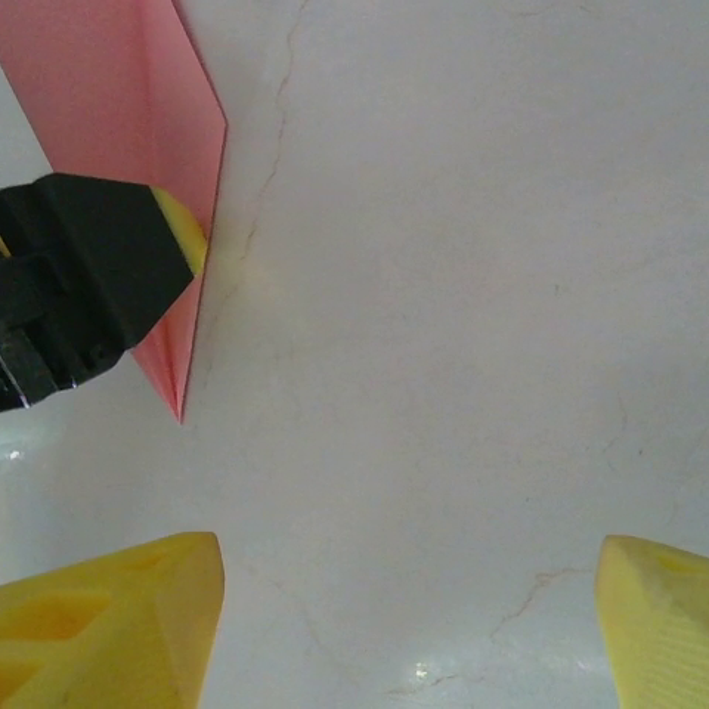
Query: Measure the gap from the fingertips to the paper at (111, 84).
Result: 26.6 cm
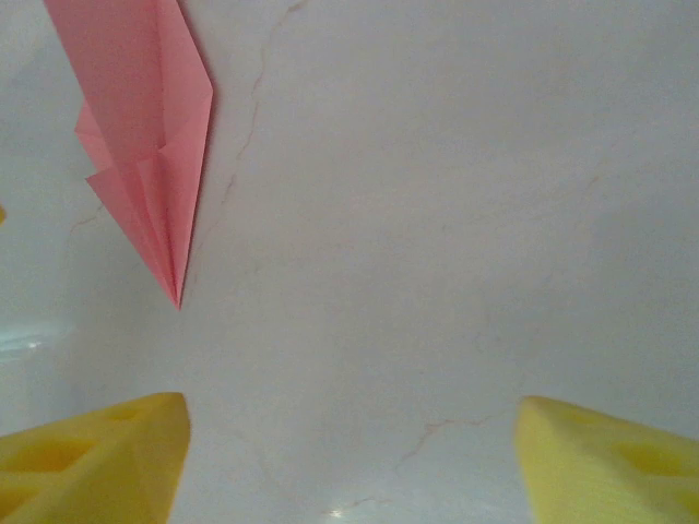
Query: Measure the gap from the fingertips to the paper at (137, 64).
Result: 25.7 cm
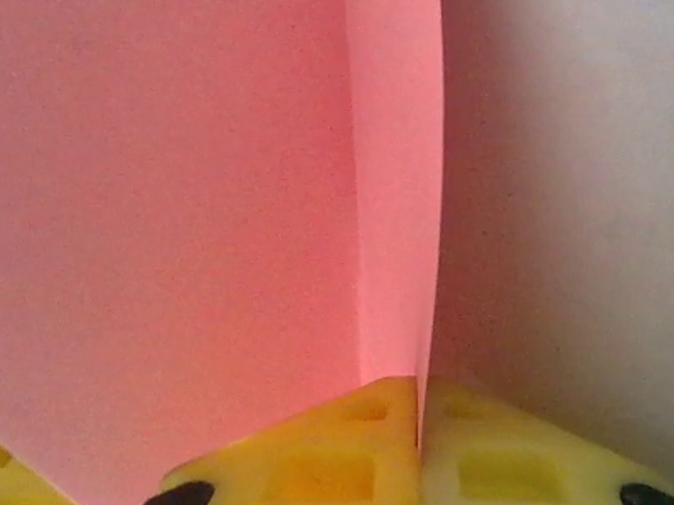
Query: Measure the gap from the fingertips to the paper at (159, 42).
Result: 6.2 cm
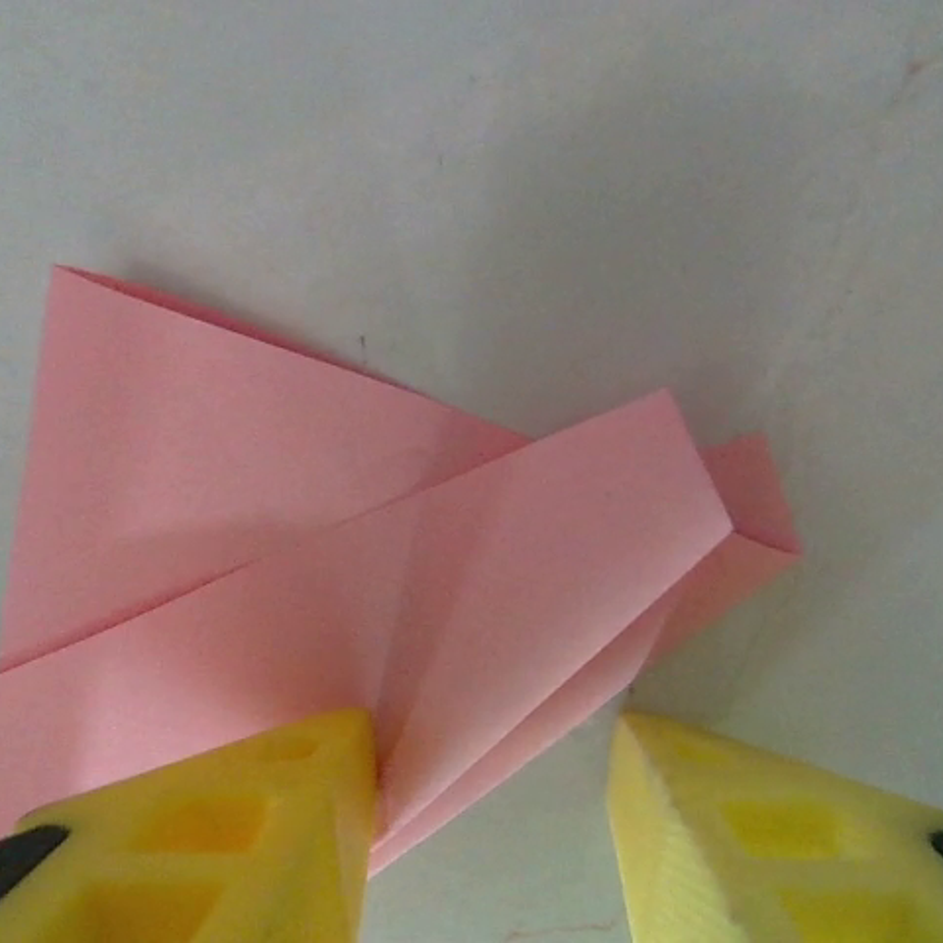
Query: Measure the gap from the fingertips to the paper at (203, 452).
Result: 5.0 cm
